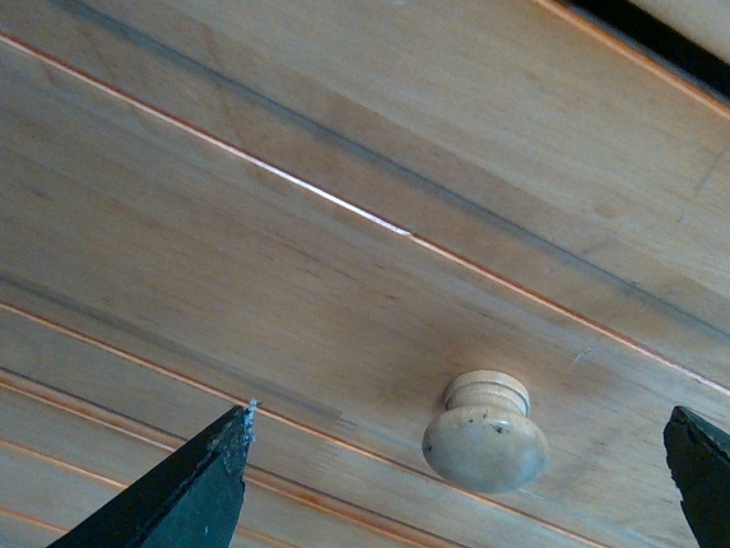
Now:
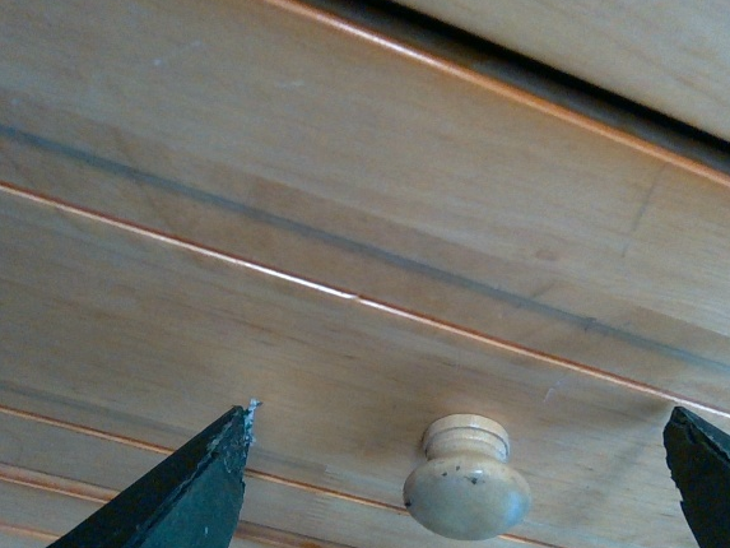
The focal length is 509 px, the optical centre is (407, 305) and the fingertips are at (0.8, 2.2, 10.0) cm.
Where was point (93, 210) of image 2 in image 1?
[167, 112]
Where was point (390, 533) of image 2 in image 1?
[390, 491]
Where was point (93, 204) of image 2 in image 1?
[168, 106]
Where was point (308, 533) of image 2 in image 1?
[309, 483]
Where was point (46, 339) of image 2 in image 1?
[89, 243]
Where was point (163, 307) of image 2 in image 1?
[216, 223]
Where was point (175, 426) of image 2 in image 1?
[199, 352]
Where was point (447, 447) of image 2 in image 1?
[472, 399]
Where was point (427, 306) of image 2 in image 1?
[477, 252]
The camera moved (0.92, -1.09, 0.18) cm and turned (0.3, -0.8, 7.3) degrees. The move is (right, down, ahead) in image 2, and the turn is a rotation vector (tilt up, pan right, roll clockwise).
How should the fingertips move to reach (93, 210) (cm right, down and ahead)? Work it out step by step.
In image 1: (167, 112)
Lens distortion: small
With the camera's turn undone = (167, 112) rotated by (-0.3, 0.8, -7.3) degrees = (154, 148)
Disparity in y = 148 - 210 = -62 px
Pixels from centre = 148 - 305 = -157 px
Depth = (focal length × move down - pixels from centre × move ahead) / disparity = (509 × (-1.09) - (-157) × 0.18) / (-62) = (-554.81 - (-28.26)) / (-62) = -526.55 / (-62) = 8.5 cm
Right of the camera = (x - centre x) × depth / focal length = (93 - 407) × 8.5 / 509 = -5.2 cm
Down from the camera = (y - centre y) × depth / focal length = (210 - 305) × 8.5 / 509 = -1.6 cm
From the fingertips = (right, down, depth) - fingertips = (-5.2, -1.6, 8.5) - (0.8, 2.2, 10.0) = (-6.0, -3.8, -1.5) cm
Between the fingers? no
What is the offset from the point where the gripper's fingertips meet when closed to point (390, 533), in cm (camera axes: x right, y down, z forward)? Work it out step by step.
In image 1: (390, 491)
Lens distortion: small
With the camera's turn undone = (390, 491) rotated by (-0.3, 0.8, -7.3) degrees = (421, 494)
Disparity in y = 494 - 533 = -39 px
Pixels from centre = 494 - 305 = 189 px
Depth = (focal length × move down - pixels from centre × move ahead) / disparity = (509 × (-1.09) - 189 × 0.18) / (-39) = (-554.81 - 34.02) / (-39) = -588.83 / (-39) = 15.1 cm
Right of the camera = (x - centre x) × depth / focal length = (390 - 407) × 15.1 / 509 = -0.5 cm
Down from the camera = (y - centre y) × depth / focal length = (533 - 305) × 15.1 / 509 = 6.8 cm
From the fingertips = (right, down, depth) - fingertips = (-0.5, 6.8, 15.1) - (0.8, 2.2, 10.0) = (-1.3, 4.6, 5.1) cm
Between the fingers? no
